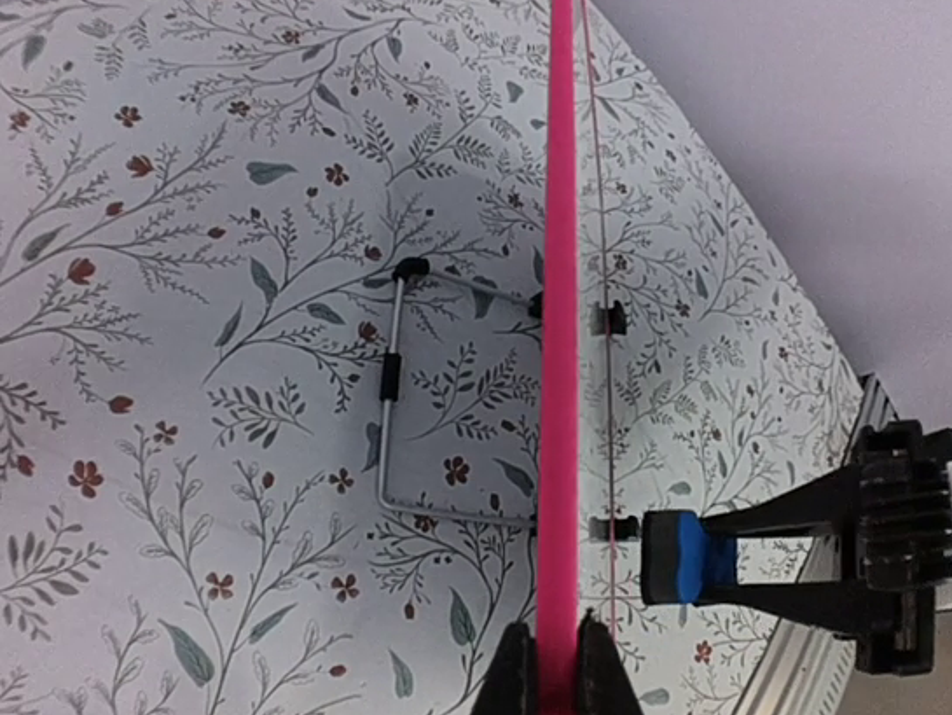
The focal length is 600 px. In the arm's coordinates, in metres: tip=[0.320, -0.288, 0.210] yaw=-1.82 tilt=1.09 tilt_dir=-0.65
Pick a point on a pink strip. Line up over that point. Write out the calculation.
Pink strip: pixel (556, 591)
Spot straight below the gripper: (292, 628)
Offset right in the image ≈ -0.009 m (as if seen from straight overhead; perspective puts the point's pixel right of the landing spot)
Offset up in the image ≈ 0.008 m
Image right, in the arm's axes = (cos(yaw), sin(yaw)) = (cos(-1.82), sin(-1.82)) = (-0.247, -0.969)
Image up, in the arm's axes = (-sin(yaw), cos(yaw)) = (0.969, -0.247)
Move = offset right × image right + offset up × image up = -0.009 × (-0.247, -0.969) + 0.008 × (0.969, -0.247) = (0.010, 0.007) m
Target = tip + move = (0.320, -0.288) + (0.010, 0.007) = (0.330, -0.281) m
Length of the move = √(0.010² + 0.007²) = 0.012 m
Lined up before the move (within 0.02 m)? 0.012 < 0.02, so yes
